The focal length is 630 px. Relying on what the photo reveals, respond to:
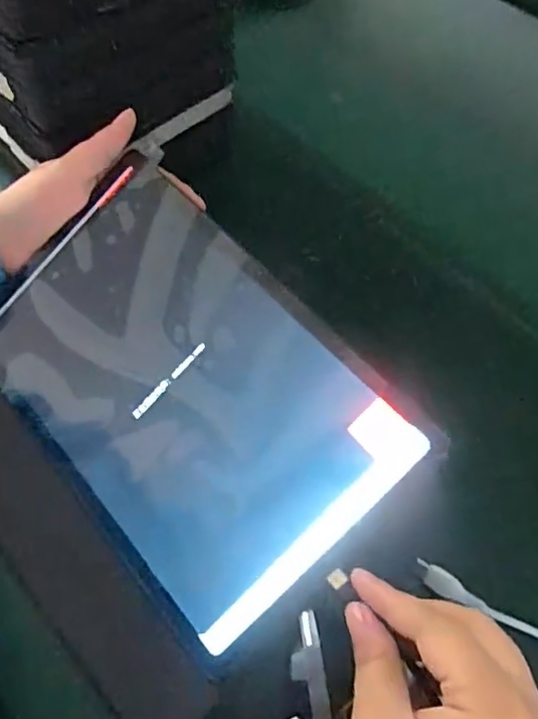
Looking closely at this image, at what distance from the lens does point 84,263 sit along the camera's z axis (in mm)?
354

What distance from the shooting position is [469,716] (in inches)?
8.40

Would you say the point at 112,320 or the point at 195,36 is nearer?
the point at 112,320

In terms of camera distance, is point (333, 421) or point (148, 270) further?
point (148, 270)

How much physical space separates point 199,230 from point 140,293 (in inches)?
1.87

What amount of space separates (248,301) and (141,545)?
0.434 feet

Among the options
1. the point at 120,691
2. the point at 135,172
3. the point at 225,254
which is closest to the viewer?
the point at 120,691

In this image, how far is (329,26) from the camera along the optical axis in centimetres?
61.1

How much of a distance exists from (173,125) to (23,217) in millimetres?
141

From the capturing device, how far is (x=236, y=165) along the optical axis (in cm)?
57.4

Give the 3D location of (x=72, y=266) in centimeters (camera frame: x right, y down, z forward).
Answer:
(-11.4, -5.4, 35.5)

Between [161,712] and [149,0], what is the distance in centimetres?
38.2

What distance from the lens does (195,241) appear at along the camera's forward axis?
1.094 feet

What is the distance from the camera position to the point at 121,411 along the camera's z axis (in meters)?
0.327

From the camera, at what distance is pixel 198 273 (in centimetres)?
32.9

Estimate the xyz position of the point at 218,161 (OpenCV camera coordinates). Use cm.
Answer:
(-4.7, -18.2, 57.1)

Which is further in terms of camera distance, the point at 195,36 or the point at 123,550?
the point at 195,36

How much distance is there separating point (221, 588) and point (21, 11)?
321mm

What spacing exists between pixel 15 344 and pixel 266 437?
0.165 meters

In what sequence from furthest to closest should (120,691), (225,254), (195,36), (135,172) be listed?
(195,36) > (135,172) > (225,254) > (120,691)

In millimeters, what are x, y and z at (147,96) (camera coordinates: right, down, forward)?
(-82, -176, 410)

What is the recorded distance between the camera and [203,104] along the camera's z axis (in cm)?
44.9

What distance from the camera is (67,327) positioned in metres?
0.349
